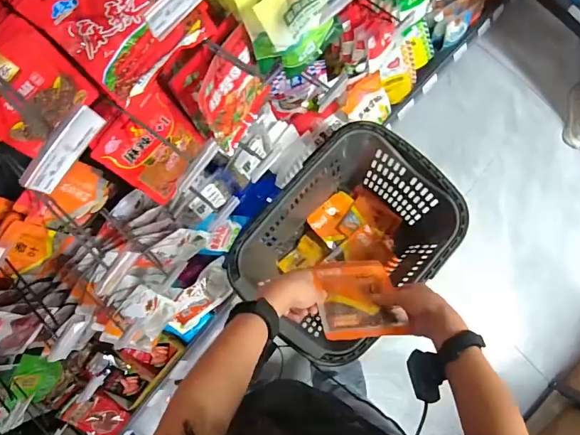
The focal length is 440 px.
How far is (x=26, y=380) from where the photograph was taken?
34.63 inches

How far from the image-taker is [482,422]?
0.395m

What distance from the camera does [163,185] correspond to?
758mm

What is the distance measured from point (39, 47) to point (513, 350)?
4.883 ft

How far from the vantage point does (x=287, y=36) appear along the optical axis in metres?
0.652

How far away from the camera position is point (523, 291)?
4.313ft

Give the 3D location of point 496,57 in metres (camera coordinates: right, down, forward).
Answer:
(0.786, -0.648, 1.484)

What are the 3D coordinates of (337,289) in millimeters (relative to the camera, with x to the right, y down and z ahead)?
(72, 108, 649)

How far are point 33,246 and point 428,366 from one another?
2.255ft

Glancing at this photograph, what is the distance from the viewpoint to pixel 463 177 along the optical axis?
54.72 inches

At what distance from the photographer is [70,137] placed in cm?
33.2

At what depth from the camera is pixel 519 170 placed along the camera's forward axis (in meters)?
1.384

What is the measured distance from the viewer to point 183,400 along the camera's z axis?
1.141 ft

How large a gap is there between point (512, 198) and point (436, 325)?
3.395 ft

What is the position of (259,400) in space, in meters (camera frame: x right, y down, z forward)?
(-0.040, 0.234, 0.529)
